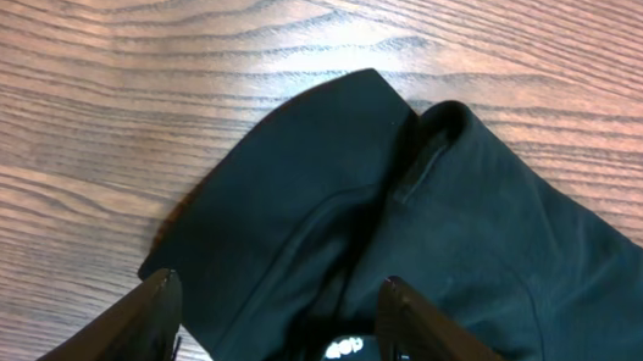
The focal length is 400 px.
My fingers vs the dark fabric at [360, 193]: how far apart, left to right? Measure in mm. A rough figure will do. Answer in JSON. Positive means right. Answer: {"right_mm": 43}
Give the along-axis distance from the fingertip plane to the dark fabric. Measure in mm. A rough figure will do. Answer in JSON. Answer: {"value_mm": 112}
